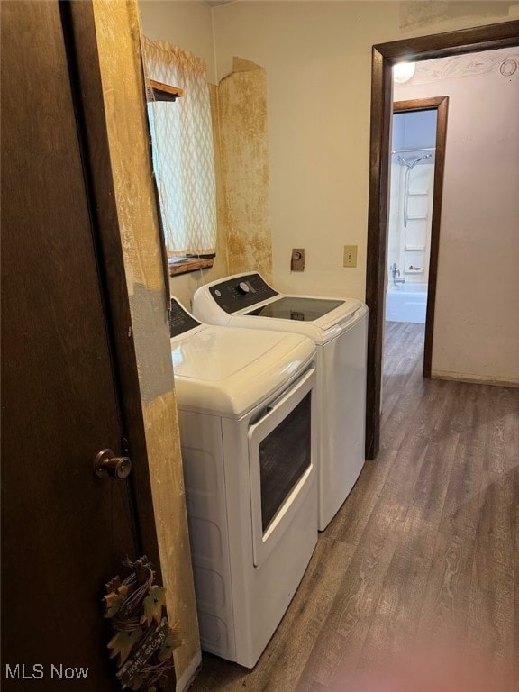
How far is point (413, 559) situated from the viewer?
73.1 inches

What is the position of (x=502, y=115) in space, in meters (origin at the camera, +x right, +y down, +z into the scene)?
(1.71, -1.62, 3.17)

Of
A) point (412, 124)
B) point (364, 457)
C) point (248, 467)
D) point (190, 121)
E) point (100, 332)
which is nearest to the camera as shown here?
point (100, 332)

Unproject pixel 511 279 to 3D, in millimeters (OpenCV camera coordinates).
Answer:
(1888, -496, 3381)

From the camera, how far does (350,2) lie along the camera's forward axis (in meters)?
2.02

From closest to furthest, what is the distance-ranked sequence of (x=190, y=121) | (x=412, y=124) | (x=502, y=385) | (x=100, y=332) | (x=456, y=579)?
(x=100, y=332) < (x=456, y=579) < (x=190, y=121) < (x=502, y=385) < (x=412, y=124)

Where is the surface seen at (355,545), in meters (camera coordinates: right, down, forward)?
(0.41, 0.86, 1.94)

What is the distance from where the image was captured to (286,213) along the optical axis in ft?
7.88

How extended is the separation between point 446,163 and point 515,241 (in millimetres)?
775

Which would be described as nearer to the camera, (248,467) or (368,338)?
(248,467)

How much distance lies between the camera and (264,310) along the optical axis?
2.13 m

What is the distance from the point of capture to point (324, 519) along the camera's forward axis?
2016 mm

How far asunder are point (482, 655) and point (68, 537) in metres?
1.40

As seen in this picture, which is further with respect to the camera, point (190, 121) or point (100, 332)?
point (190, 121)

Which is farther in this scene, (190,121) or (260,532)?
(190,121)

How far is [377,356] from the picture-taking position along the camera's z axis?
2.43 m

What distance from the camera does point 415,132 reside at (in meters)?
5.42

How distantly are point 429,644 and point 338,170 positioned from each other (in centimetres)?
200

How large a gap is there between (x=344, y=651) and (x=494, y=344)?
2.78 metres

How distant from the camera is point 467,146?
3.31m

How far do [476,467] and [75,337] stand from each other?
2364 mm

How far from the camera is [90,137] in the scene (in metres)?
0.81

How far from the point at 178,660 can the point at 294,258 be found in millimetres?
1840
